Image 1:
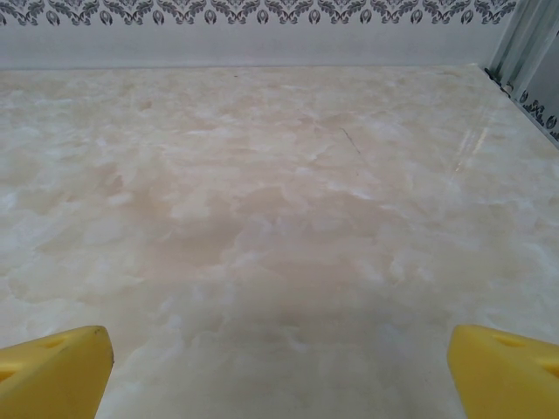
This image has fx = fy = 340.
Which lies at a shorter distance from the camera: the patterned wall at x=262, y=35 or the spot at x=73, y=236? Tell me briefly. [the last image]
The spot at x=73, y=236, I think.
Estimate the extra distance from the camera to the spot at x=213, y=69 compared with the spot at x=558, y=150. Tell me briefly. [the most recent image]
Looks like 9.9 centimeters.
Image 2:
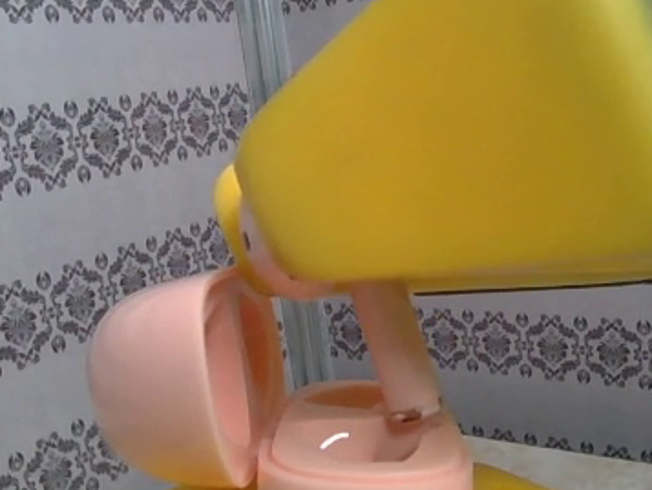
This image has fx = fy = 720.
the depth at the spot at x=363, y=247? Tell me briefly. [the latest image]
Estimated at 6.1 centimeters.
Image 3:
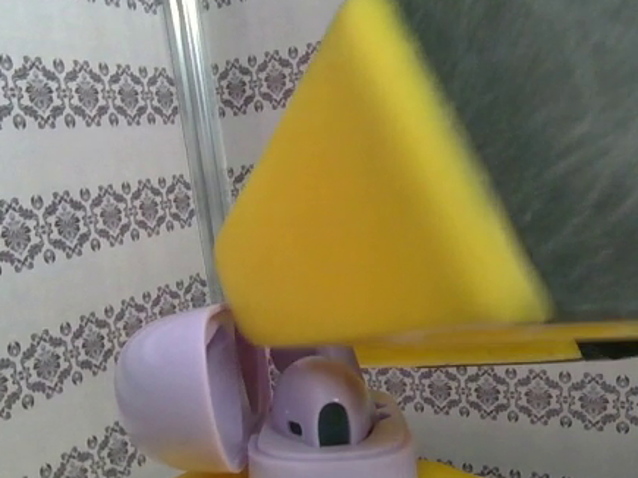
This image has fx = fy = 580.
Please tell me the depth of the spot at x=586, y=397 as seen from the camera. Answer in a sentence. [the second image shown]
The spot at x=586, y=397 sits about 70.6 centimeters away.
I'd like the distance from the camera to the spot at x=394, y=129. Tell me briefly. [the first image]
31.0 centimeters from the camera.
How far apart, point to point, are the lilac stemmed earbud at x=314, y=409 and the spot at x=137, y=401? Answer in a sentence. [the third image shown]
I'd say 2.4 centimeters.
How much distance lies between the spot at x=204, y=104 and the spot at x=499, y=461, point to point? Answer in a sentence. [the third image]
I get 59.0 centimeters.
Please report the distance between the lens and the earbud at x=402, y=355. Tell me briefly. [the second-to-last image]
About 7.5 centimeters from the camera.
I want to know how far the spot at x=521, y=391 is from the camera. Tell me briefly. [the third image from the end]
6.7 centimeters or so.
